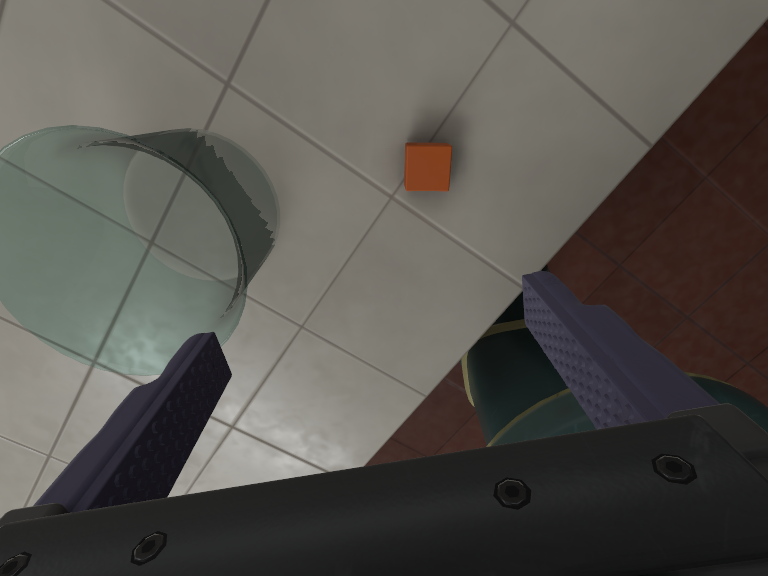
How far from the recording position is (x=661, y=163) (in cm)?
136.8

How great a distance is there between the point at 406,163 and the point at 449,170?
1.92 inches

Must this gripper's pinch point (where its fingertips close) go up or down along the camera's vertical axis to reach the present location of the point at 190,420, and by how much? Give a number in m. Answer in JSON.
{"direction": "down", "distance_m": 0.026}

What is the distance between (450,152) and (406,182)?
5.7 centimetres

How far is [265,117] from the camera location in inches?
18.52

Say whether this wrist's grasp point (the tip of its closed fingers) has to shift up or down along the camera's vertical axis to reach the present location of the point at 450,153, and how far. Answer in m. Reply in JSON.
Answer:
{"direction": "up", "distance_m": 0.162}

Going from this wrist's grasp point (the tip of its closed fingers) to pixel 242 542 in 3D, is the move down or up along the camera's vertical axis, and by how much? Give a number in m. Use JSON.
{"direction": "down", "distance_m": 0.020}

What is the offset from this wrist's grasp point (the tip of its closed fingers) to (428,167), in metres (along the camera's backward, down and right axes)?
(-0.310, -0.148, 0.054)

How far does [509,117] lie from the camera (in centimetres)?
47.3

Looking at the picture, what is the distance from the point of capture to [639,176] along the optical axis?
1.384m

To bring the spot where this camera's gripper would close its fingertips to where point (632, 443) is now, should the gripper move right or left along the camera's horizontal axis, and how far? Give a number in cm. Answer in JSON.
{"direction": "right", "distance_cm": 4.0}

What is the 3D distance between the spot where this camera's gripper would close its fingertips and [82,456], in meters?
0.089

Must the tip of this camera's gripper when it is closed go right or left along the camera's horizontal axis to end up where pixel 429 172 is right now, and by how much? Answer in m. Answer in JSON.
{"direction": "right", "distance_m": 0.056}

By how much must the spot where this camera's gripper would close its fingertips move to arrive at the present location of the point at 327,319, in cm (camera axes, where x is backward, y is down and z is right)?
(-42.7, 3.0, -7.4)

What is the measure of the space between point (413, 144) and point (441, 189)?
2.30 inches

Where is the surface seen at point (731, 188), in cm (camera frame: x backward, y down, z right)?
(-140.4, -33.6, 117.3)

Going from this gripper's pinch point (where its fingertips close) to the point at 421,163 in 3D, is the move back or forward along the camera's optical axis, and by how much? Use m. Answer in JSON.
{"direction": "forward", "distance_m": 0.308}

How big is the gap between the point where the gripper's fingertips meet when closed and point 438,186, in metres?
0.350

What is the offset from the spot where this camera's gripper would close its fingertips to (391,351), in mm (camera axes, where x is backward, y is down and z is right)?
(-449, 78, 16)

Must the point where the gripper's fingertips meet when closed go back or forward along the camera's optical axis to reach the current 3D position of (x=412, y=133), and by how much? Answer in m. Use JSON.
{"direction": "forward", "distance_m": 0.327}
